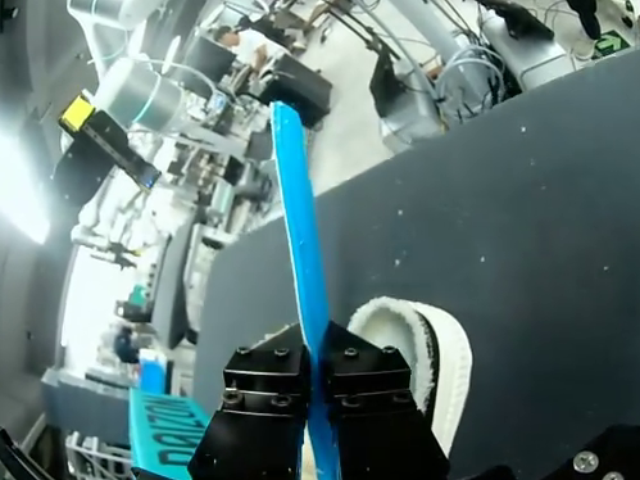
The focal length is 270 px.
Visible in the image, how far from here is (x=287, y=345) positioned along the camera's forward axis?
8.9 centimetres

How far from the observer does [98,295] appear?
11.179 feet

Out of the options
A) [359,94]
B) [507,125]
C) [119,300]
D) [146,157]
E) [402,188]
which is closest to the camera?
[507,125]

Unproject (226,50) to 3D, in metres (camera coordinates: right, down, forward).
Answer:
(-0.691, -1.392, 1.560)

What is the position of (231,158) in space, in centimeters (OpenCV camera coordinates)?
(-78.1, -71.5, 223.2)

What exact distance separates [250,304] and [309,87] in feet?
6.54

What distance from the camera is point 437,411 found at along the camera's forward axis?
4.48 inches

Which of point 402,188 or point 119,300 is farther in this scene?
point 119,300

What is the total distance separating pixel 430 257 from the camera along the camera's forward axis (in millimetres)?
189

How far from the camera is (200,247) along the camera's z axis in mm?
1203

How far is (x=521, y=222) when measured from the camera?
0.14 meters

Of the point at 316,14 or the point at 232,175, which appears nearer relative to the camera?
the point at 316,14

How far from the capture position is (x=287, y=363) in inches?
3.06

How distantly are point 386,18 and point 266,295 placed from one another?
2.59 meters

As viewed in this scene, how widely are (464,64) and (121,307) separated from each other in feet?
17.06

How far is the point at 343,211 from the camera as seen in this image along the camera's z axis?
0.951ft

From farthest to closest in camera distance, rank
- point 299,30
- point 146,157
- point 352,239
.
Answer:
point 299,30 → point 146,157 → point 352,239

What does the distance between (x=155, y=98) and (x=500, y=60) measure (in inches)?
39.33

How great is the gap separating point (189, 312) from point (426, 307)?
1196 mm

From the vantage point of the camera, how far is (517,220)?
140 millimetres

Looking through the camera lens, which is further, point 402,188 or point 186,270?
point 186,270

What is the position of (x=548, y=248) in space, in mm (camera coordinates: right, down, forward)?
(135, 7, 118)

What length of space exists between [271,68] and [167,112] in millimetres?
1715
